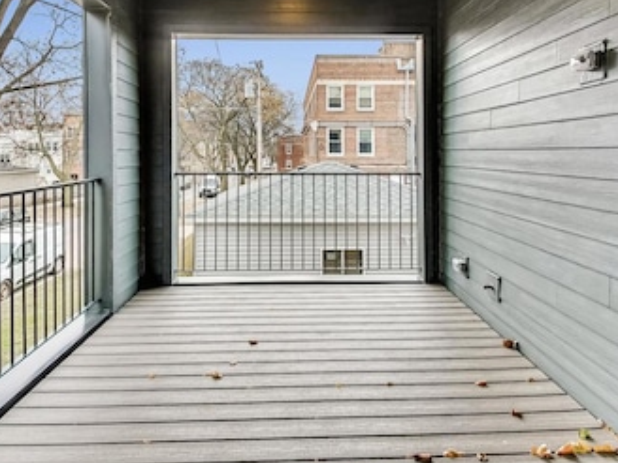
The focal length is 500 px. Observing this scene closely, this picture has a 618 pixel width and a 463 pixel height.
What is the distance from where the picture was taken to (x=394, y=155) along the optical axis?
29.1 ft

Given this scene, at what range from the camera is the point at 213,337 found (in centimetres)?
311

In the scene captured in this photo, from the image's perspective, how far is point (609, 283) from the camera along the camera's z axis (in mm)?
2092

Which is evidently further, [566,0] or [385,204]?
[385,204]

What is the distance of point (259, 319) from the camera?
3464 mm

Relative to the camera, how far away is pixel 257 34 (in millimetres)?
3901

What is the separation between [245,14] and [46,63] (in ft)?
6.99

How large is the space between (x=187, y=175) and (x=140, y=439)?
105 inches

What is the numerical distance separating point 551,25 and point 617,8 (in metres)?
0.49

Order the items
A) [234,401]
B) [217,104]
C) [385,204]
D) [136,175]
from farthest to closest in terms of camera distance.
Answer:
1. [385,204]
2. [217,104]
3. [136,175]
4. [234,401]

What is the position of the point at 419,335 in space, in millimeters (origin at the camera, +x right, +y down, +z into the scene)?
(660, 601, 3124)

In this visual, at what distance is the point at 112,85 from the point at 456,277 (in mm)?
2870

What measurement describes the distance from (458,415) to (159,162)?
2.96m

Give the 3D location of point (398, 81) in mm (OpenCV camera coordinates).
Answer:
(1666, -2823, 9059)

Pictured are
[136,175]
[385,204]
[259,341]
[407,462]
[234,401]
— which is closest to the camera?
[407,462]

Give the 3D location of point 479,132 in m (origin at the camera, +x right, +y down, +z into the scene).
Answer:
(1.14, -0.68, 3.32)

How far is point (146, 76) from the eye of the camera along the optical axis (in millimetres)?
3962

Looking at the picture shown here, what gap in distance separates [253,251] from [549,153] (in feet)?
17.2

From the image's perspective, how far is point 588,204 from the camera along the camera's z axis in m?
2.18

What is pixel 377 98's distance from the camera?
32.1ft

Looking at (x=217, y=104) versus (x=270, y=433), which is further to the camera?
(x=217, y=104)

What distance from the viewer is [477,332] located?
319 cm

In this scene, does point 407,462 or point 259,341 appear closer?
point 407,462
